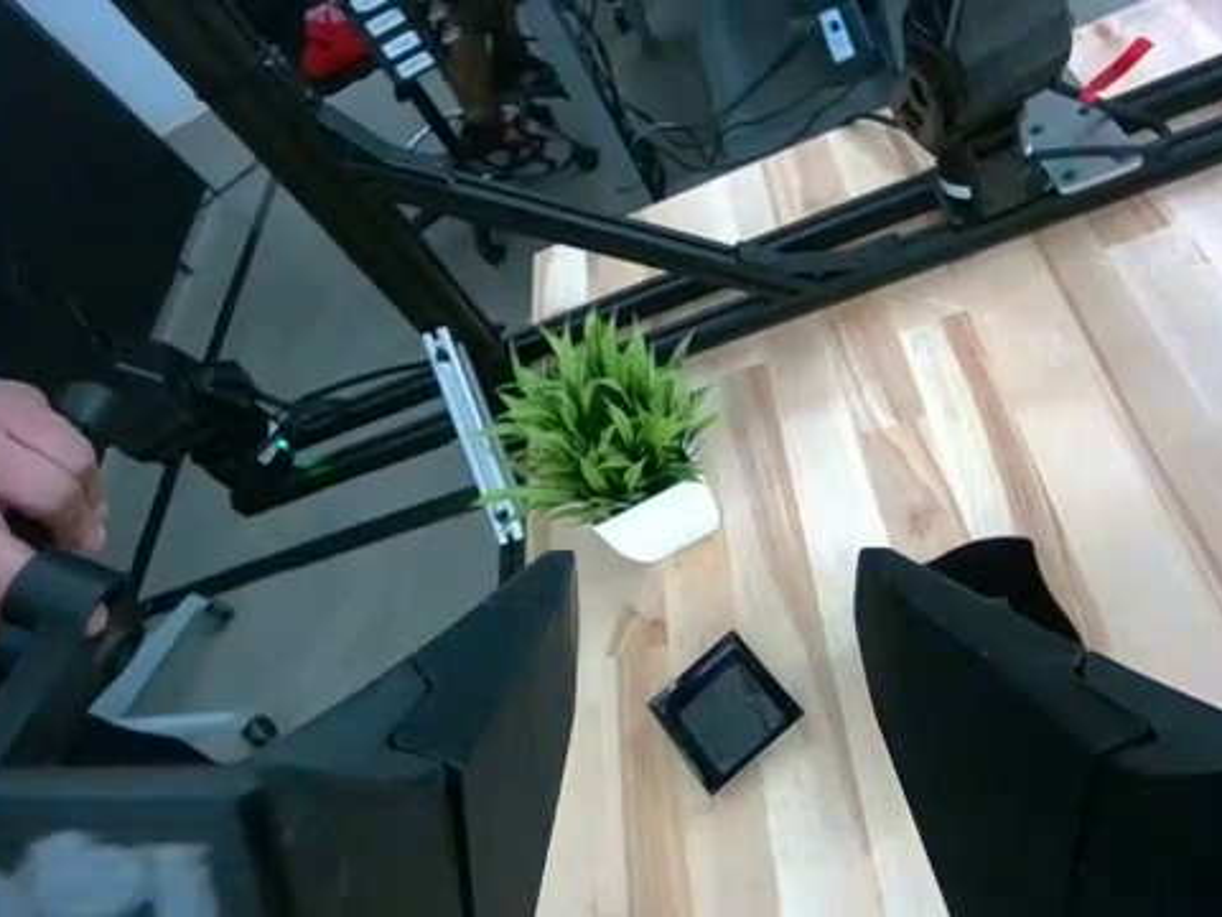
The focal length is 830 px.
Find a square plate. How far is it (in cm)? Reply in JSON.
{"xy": [726, 709], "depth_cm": 43.2}
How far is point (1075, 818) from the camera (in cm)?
6.3
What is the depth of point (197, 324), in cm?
286.0
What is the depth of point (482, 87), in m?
2.143
